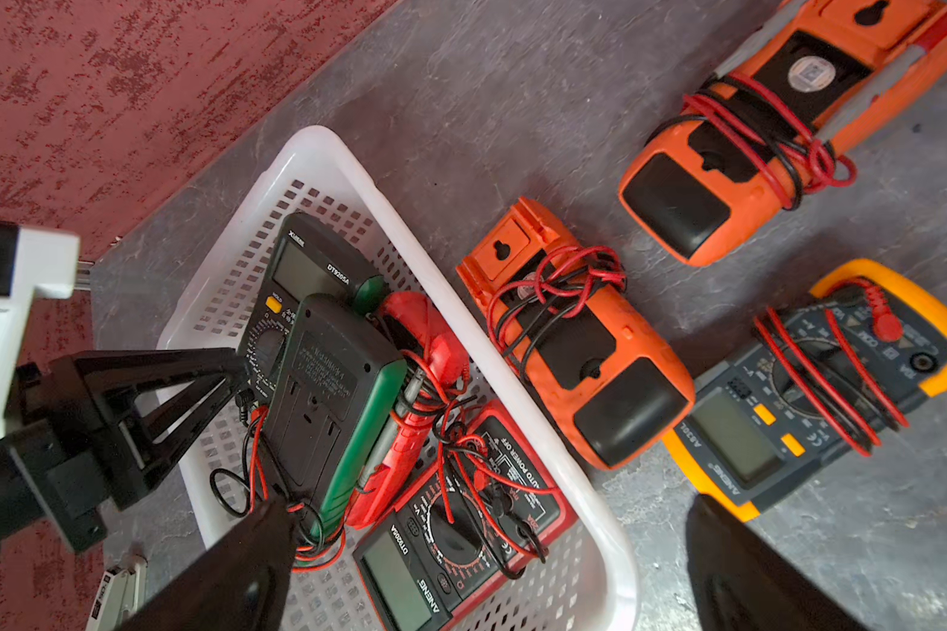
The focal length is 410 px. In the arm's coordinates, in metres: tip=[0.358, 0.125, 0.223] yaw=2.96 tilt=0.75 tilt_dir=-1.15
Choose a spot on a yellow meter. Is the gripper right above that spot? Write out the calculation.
Yellow meter: at (819, 386)
Going straight down, the gripper lands at: (611, 423)
Error right in the picture ≈ 0.097 m
Error up in the picture ≈ 0.022 m
Picture right, in the arm's axes = (cos(yaw), sin(yaw)) = (cos(2.96), sin(2.96)) = (-0.984, 0.181)
Picture up, in the arm's axes = (-sin(yaw), cos(yaw)) = (-0.181, -0.984)
Move = error right × picture right + error up × picture up = 0.097 × (-0.984, 0.181) + 0.022 × (-0.181, -0.984) = (-0.099, -0.004) m
Goal = tip + move = (0.358, 0.125) + (-0.099, -0.004) = (0.259, 0.121) m
Length of the move = √((-0.099)² + (-0.004)²) = 0.099 m
Lined up (within 0.02 m)? 0.099 ≥ 0.02, so no
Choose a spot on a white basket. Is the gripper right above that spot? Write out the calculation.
White basket: at (425, 265)
Going straight down, the gripper lands at: (611, 423)
Error right in the picture ≈ -0.092 m
Error up in the picture ≈ 0.083 m
Picture right, in the arm's axes = (cos(yaw), sin(yaw)) = (cos(2.96), sin(2.96)) = (-0.984, 0.181)
Picture up, in the arm's axes = (-sin(yaw), cos(yaw)) = (-0.181, -0.984)
Move = error right × picture right + error up × picture up = -0.092 × (-0.984, 0.181) + 0.083 × (-0.181, -0.984) = (0.076, -0.098) m
Goal = tip + move = (0.358, 0.125) + (0.076, -0.098) = (0.434, 0.027) m
Length of the move = √(0.076² + (-0.098)²) = 0.124 m
Lined up (within 0.02 m)? 0.124 ≥ 0.02, so no
